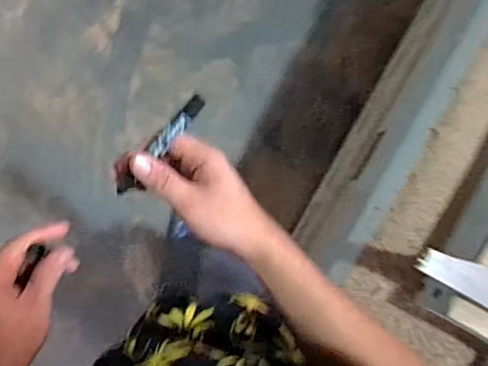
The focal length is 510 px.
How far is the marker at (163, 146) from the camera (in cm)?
44.5
